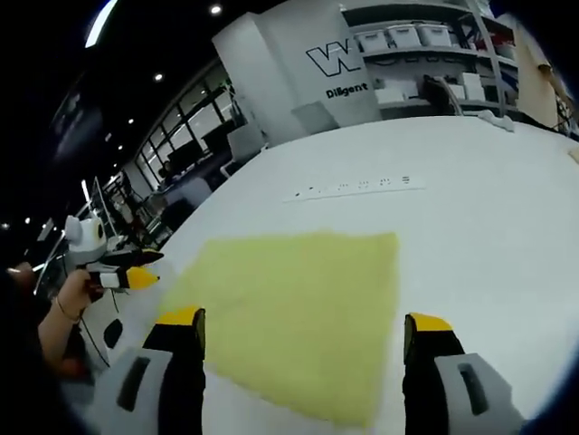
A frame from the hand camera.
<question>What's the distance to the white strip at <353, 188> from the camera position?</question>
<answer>Somewhere near 35.4 cm.</answer>
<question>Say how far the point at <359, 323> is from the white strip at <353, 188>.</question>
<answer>Roughly 26.2 cm in a straight line.</answer>
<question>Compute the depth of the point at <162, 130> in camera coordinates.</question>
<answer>About 338.9 cm from the camera.</answer>
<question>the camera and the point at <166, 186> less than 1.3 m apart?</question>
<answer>No</answer>
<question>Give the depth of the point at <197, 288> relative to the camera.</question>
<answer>Somewhere near 28.8 cm.</answer>
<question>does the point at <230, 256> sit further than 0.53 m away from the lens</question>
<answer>No</answer>
